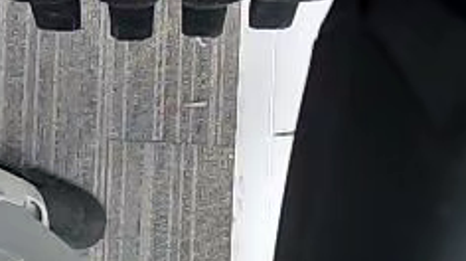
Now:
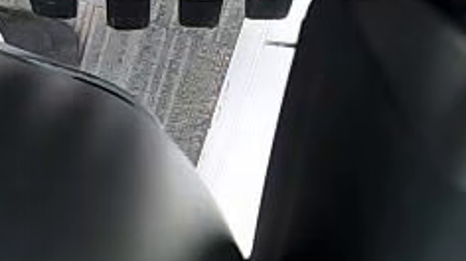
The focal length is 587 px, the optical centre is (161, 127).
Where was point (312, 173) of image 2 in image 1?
on the gripper
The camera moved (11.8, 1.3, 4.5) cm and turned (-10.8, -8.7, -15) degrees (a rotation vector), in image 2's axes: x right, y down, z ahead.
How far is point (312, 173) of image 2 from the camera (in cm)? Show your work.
Same point in image 1: it moves with the camera, so can't triangulate
Depth by eye ≈ 6.0 cm
